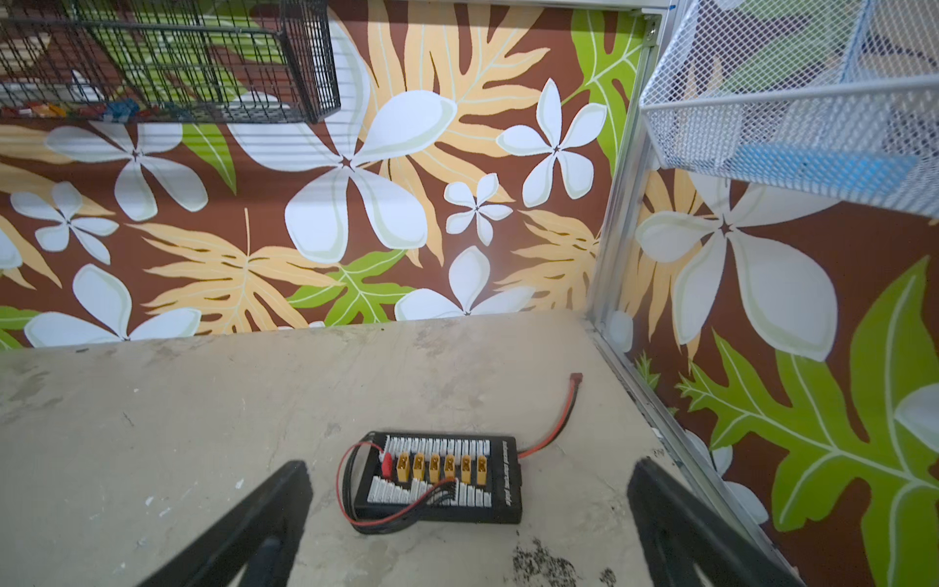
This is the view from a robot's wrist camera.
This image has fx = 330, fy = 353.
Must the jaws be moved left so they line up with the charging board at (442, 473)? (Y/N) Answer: Y
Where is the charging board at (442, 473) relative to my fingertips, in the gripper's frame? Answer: 2.4 cm to the left; 17.7 cm down; 13.2 cm forward
